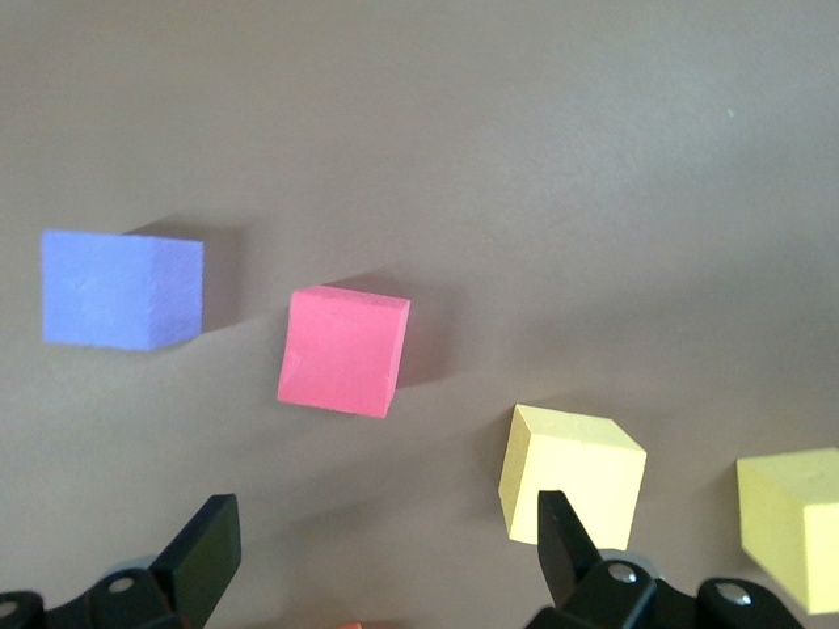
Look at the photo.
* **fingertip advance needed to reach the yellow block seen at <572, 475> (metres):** 0.10
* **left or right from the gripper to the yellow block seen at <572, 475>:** right
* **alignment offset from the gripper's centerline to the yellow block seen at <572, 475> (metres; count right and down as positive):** (0.09, 0.04)
